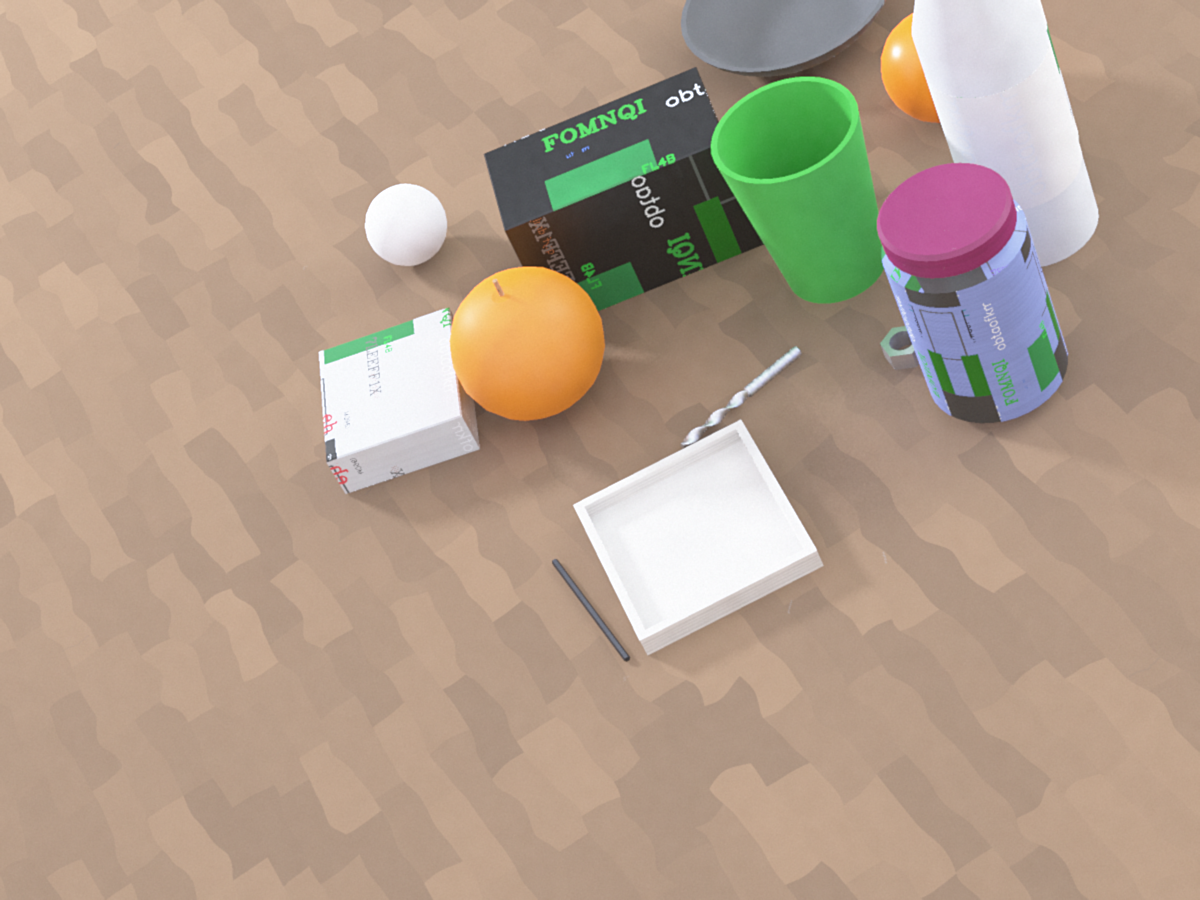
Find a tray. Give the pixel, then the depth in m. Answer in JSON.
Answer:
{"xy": [697, 537], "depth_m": 1.319}

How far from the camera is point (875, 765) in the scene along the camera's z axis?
1200 mm

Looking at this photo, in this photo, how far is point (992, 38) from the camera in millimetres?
1266

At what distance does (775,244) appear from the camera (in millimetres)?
1371

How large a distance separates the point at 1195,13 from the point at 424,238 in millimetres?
426

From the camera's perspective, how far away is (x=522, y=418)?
1392mm

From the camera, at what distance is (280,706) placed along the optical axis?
1342mm

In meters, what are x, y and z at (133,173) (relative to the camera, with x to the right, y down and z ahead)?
(-0.283, -0.168, 1.676)

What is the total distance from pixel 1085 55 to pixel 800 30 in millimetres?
170

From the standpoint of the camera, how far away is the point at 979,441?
130.4cm

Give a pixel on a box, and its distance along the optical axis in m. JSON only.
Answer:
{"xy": [623, 193], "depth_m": 1.402}

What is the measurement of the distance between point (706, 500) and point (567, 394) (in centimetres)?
9.7

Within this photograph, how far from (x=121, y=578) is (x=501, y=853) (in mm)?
311

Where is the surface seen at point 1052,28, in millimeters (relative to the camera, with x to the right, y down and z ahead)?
(242, -226, 1481)

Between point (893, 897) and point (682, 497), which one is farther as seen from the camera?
point (682, 497)

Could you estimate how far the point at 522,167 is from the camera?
143.1 cm

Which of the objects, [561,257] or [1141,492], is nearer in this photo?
[1141,492]

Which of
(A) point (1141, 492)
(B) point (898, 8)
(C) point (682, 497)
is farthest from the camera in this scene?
(B) point (898, 8)

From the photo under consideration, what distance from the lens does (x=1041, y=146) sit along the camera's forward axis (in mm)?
1314
